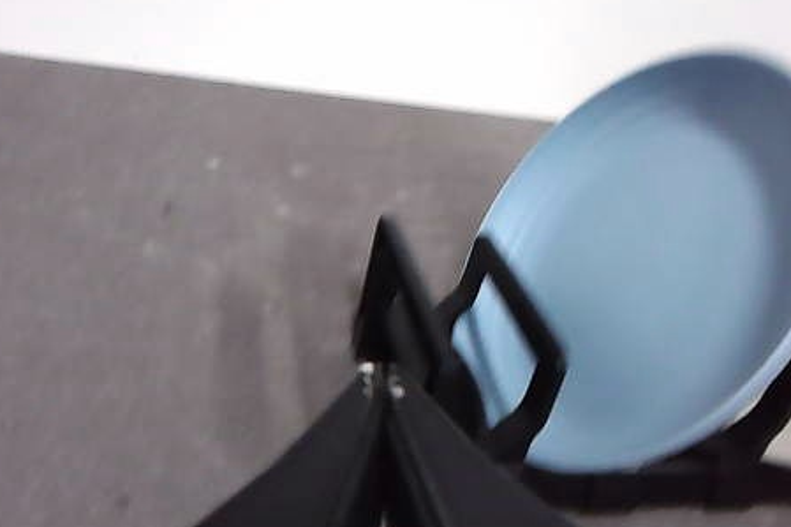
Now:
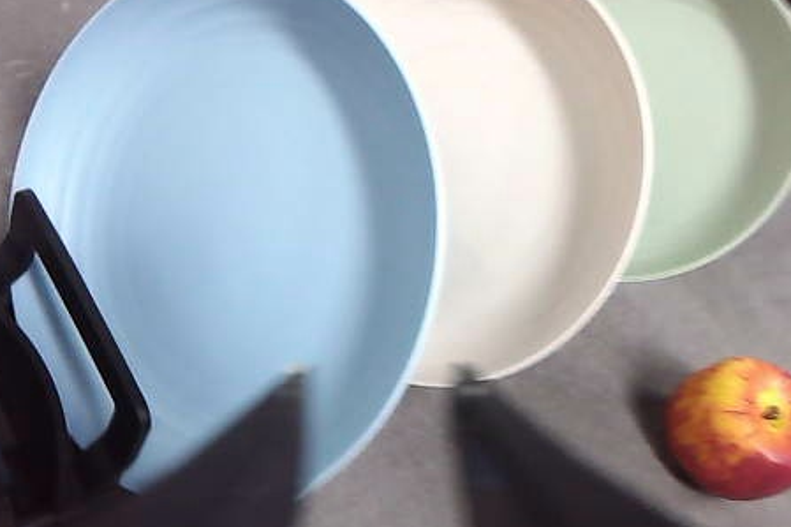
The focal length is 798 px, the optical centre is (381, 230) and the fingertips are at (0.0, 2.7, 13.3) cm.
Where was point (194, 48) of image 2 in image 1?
[624, 144]
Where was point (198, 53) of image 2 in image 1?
[626, 147]
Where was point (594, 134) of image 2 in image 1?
out of view
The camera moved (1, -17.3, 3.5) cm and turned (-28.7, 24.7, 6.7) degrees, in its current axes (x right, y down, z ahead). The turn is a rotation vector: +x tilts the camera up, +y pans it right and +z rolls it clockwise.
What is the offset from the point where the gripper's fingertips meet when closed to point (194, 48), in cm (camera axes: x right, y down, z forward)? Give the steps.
In image 1: (624, 144)
Lens distortion: small
With the camera's turn undone = (624, 144) rotated by (28.7, -24.7, -6.7) degrees = (237, -332)
Disparity in y = -332 - 48 = -380 px
Pixels from centre = -332 - 230 = -562 px
Depth = (focal length · move down - pixels from centre · move ahead) / disparity = (798 · (-17.3) - (-562) · 3.5) / (-380) = (-13805.4 - (-1967)) / (-380) = -11838.4 / (-380) = 31.2 cm
Right of the camera = (x - centre x) · depth / focal length = (194 - 381) · 31.2 / 798 = -7.3 cm
Down from the camera = (y - centre y) · depth / focal length = (48 - 230) · 31.2 / 798 = -7.1 cm
From the fingertips = (right, down, depth) - fingertips = (-7.3, -7.1, 31.2) - (0.0, 2.7, 13.3) = (-7.3, -9.8, 17.9) cm
Between the fingers? no
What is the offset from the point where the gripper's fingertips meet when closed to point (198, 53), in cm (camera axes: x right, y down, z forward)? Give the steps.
In image 1: (626, 147)
Lens distortion: small
With the camera's turn undone = (626, 147) rotated by (28.7, -24.7, -6.7) degrees = (240, -327)
Disparity in y = -327 - 53 = -380 px
Pixels from centre = -327 - 230 = -557 px
Depth = (focal length · move down - pixels from centre · move ahead) / disparity = (798 · (-17.3) - (-557) · 3.5) / (-380) = (-13805.4 - (-1949.5)) / (-380) = -11855.9 / (-380) = 31.2 cm
Right of the camera = (x - centre x) · depth / focal length = (198 - 381) · 31.2 / 798 = -7.2 cm
Down from the camera = (y - centre y) · depth / focal length = (53 - 230) · 31.2 / 798 = -6.9 cm
From the fingertips = (right, down, depth) - fingertips = (-7.2, -6.9, 31.2) - (0.0, 2.7, 13.3) = (-7.2, -9.6, 17.9) cm
Between the fingers? no
